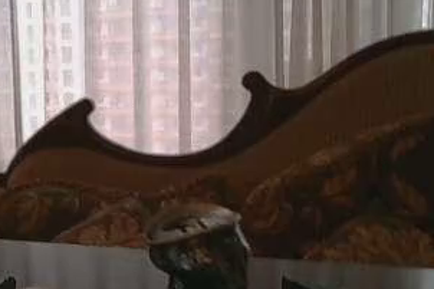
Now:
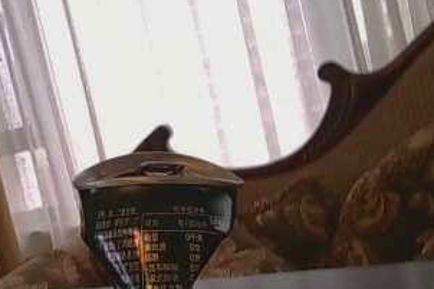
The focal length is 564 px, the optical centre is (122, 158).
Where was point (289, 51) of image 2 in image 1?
[217, 51]
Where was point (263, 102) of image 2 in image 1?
[184, 95]
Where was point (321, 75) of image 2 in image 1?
[244, 82]
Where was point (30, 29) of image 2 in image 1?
out of view
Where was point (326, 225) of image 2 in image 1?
hidden
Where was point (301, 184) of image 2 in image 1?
[208, 180]
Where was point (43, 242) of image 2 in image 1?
out of view
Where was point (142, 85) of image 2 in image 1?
[72, 54]
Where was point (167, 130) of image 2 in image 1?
[89, 105]
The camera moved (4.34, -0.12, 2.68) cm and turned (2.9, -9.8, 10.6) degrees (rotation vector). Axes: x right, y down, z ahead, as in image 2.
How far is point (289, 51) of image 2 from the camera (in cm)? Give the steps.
Same point in image 1: (217, 51)
Lens distortion: small
With the camera's turn undone = (217, 51) rotated by (-2.9, 9.8, -10.6) degrees = (298, 51)
Parallax in x = 298 - 289 = 9 px, too small to triangulate
Estimated depth ≈ 217.6 cm
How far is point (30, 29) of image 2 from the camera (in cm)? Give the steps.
Same point in image 1: out of view, so can't triangulate
Estimated depth ≈ 263.2 cm
